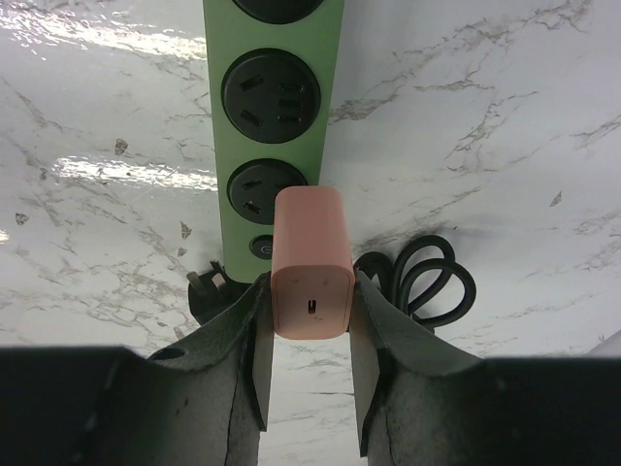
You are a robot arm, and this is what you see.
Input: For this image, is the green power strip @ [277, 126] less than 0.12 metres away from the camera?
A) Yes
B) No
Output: B
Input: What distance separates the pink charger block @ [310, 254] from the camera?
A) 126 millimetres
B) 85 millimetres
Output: A
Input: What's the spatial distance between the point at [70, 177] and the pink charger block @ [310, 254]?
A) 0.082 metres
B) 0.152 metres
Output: B
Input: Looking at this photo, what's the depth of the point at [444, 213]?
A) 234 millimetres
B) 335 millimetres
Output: A
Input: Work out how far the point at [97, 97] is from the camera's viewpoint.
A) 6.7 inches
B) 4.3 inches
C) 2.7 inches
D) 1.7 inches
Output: A
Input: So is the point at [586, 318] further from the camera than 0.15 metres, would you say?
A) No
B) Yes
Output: B
